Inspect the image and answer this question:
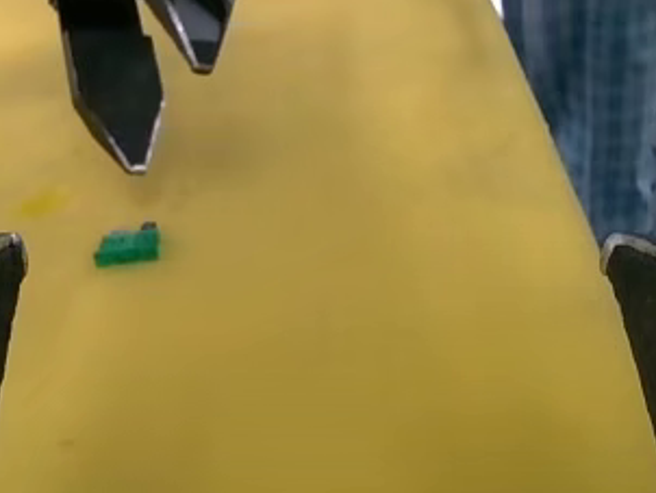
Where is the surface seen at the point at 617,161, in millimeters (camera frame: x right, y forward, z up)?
(392, 1206, 119)

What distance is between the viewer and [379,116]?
298mm

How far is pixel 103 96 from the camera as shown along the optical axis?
250 millimetres

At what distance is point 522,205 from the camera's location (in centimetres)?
25.3

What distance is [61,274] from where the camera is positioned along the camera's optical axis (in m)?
0.240

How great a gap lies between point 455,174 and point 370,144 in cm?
3.2

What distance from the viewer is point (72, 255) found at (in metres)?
0.247

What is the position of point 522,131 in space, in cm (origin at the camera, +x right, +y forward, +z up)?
(6.3, 28.5, 3.8)

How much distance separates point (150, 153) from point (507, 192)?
0.355ft

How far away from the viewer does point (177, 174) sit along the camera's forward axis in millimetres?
276

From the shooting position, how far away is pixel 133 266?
0.790 ft

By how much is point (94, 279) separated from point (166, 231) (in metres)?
0.027

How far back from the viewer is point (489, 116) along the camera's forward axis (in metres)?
0.294

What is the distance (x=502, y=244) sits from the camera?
0.239 m

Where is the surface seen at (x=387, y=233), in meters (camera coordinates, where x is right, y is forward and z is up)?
(0.016, 0.246, 0.004)
